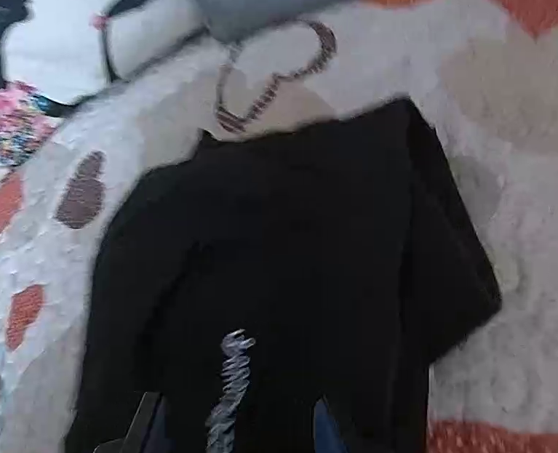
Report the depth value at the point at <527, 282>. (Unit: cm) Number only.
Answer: 16
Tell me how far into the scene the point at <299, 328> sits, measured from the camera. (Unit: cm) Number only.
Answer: 16
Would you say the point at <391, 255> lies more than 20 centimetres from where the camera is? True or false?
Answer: false
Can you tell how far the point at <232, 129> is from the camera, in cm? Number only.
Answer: 31
